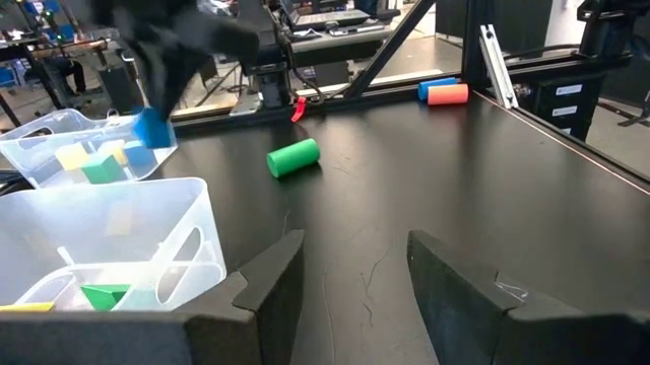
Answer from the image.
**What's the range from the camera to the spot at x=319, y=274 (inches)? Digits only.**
10.3

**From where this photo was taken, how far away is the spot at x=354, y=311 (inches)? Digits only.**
9.0

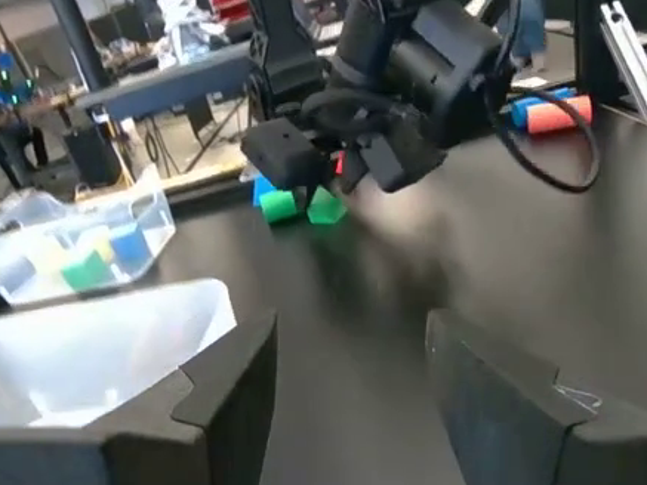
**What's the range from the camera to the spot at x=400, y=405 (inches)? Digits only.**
10.2

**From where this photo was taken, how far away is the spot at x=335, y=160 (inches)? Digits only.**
19.5

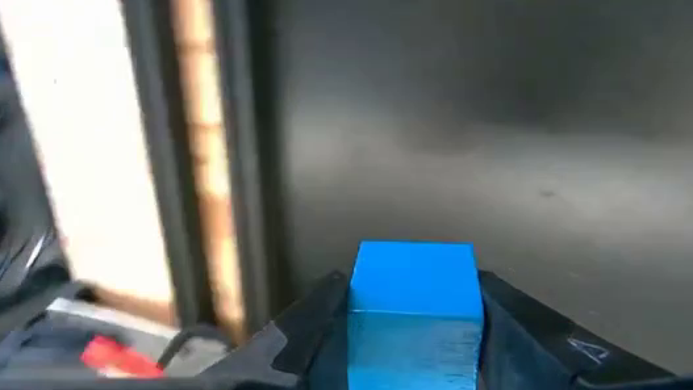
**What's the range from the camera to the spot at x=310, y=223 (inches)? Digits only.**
9.4

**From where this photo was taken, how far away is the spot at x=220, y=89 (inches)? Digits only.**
8.5

